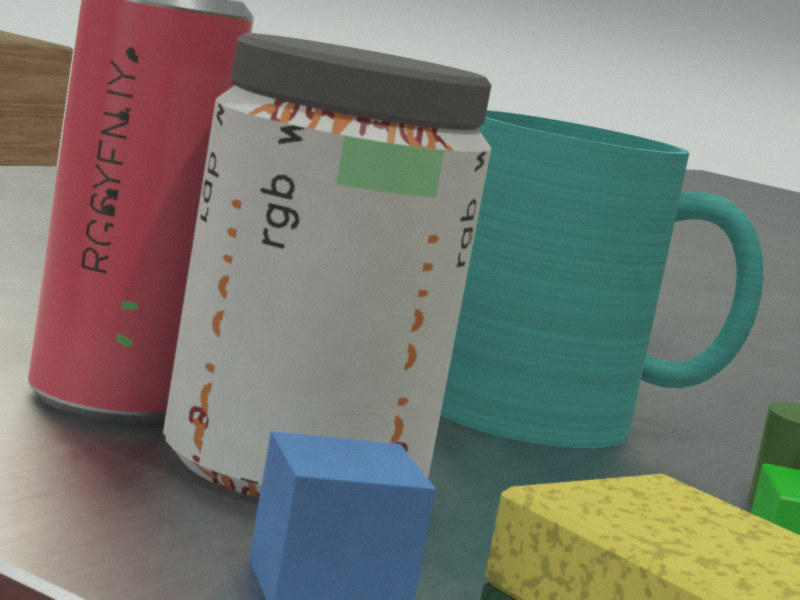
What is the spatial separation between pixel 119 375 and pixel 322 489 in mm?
142

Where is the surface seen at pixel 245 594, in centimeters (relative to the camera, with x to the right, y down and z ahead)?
(-3.7, 7.1, 39.3)

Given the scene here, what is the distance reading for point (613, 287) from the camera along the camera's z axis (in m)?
0.57

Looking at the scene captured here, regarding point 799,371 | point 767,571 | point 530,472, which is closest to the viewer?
point 767,571

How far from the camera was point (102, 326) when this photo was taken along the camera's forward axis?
50.0cm

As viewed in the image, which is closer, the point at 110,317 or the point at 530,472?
the point at 110,317

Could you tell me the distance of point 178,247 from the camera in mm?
501

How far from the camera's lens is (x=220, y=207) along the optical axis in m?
0.46

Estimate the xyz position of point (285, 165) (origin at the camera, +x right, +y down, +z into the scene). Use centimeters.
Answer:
(-3.1, -3.6, 44.2)

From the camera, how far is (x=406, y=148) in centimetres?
44.1

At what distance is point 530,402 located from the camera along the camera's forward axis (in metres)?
0.57

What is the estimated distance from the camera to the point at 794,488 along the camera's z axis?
0.51 m

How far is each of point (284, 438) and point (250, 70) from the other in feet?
0.36

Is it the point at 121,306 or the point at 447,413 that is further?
the point at 447,413

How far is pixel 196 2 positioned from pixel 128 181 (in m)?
0.06

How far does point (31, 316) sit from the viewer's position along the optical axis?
0.63 meters

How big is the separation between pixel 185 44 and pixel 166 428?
11.4cm

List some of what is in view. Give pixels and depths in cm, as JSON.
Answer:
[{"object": "jar", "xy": [326, 254], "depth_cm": 44.4}, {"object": "can", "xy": [129, 201], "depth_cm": 49.3}]
